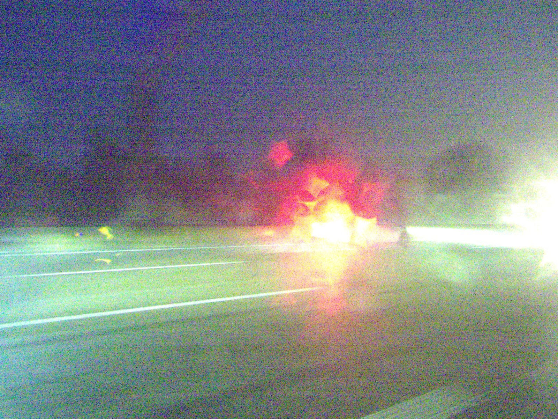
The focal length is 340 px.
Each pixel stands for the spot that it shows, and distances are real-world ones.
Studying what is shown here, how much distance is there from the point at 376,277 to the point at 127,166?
1135cm

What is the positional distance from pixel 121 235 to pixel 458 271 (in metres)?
11.2

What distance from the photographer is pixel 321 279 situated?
24.3ft

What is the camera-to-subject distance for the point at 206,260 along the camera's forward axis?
959 cm

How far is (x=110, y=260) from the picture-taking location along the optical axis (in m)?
9.20

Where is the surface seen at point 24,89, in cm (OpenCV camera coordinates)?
(-81, -37, 109)

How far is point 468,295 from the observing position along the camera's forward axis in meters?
6.40

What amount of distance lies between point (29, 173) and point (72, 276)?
4765cm

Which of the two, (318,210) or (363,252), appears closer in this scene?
(363,252)

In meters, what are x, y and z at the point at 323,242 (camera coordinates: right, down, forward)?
(1.73, 1.20, 13.22)

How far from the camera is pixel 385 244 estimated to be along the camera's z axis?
48.9 feet

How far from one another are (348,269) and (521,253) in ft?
29.1

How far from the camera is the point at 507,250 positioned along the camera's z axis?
13512mm

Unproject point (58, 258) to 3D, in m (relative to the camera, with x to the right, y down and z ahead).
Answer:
(-5.97, 1.26, 9.24)

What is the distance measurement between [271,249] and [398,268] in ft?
15.8

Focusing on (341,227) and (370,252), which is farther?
(341,227)

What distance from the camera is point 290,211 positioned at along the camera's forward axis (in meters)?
13.5

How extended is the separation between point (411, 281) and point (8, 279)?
8339mm

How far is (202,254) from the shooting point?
10683 mm

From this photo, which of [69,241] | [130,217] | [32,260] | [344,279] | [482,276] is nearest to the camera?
[344,279]

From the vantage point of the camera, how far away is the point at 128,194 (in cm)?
1421

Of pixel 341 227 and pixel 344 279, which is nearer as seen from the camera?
pixel 344 279

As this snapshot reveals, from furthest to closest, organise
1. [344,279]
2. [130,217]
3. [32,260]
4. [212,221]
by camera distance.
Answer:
[212,221]
[130,217]
[32,260]
[344,279]
